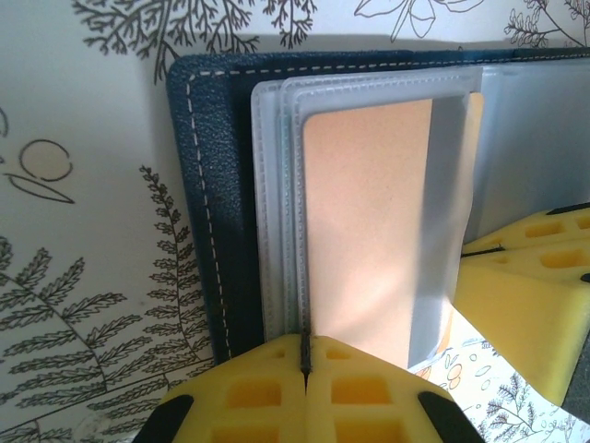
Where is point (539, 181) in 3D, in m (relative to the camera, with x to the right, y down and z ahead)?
(0.088, -0.015, 0.129)

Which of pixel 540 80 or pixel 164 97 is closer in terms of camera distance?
pixel 164 97

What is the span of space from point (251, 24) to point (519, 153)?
0.321ft

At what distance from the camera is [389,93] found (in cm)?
8.0

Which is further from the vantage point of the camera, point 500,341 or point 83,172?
point 500,341

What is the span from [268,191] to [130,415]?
2.41 inches

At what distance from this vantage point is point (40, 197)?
0.204ft

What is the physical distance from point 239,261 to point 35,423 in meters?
0.05

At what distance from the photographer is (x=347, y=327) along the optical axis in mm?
97

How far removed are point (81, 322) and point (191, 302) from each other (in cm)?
2.2

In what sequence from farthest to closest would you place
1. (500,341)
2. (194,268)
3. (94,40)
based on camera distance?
(500,341) → (194,268) → (94,40)

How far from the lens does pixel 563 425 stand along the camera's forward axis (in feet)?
0.80

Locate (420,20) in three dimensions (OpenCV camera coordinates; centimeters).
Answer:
(3.2, -5.2, 9.2)

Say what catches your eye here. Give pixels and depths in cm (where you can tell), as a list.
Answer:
- clear sleeve (277,185)
- card holder (205,212): 7.4 cm

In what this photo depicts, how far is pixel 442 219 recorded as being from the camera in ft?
0.34

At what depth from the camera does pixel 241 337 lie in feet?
0.29

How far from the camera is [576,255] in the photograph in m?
0.09

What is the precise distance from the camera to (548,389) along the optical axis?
91mm
